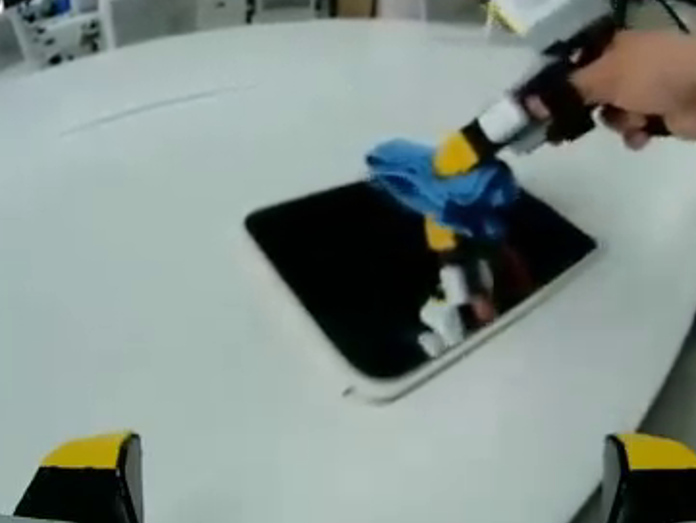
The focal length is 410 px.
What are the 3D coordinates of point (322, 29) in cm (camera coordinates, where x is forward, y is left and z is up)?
(93.6, 6.8, 59.5)

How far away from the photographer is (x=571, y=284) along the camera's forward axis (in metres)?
0.257

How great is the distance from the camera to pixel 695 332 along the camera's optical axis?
22.9 centimetres

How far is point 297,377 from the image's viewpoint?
0.193 meters

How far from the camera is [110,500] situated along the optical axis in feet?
0.219

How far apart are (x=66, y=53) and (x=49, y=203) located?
7.875 ft

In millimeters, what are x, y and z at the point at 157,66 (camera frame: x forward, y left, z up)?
(637, 355, 357)

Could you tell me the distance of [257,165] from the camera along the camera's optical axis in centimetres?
35.0

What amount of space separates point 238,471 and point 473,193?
0.235 meters

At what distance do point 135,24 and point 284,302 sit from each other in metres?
1.741

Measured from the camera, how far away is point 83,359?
7.26 inches

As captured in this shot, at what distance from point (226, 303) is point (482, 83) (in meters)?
0.605

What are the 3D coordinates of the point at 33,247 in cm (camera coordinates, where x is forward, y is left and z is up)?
(24.7, 24.2, 0.9)

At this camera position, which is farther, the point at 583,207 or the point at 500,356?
the point at 583,207

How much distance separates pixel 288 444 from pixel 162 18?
6.038 ft

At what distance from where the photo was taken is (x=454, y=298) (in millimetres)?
234

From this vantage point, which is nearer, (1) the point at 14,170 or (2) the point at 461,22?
(1) the point at 14,170

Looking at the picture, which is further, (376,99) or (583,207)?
(376,99)

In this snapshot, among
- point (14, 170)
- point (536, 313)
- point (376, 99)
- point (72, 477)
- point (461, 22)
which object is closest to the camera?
point (72, 477)

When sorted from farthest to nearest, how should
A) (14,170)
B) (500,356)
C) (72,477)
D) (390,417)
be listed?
(14,170)
(500,356)
(390,417)
(72,477)

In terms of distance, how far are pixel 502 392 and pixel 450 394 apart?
0.093 ft

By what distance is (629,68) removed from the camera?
7.08 inches

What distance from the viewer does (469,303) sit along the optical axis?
23.1 centimetres
